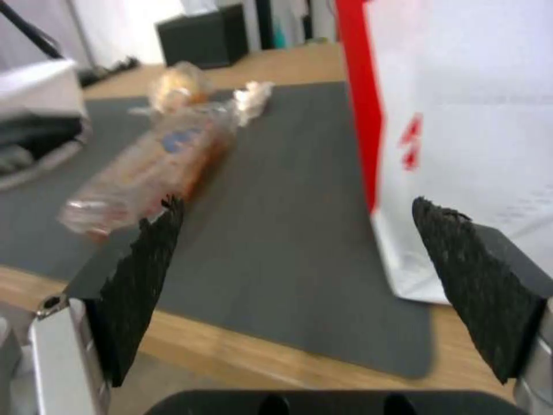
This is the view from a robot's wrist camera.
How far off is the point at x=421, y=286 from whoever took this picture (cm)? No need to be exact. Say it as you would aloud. seventeen centimetres
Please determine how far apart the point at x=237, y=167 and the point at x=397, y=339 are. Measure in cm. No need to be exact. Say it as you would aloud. twenty-three centimetres
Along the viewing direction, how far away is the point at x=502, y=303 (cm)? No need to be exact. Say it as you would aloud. eight centimetres
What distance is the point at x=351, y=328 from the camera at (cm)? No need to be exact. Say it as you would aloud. eighteen centimetres
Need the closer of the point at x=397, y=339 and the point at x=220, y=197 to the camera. the point at x=397, y=339
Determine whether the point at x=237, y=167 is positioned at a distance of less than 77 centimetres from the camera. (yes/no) yes
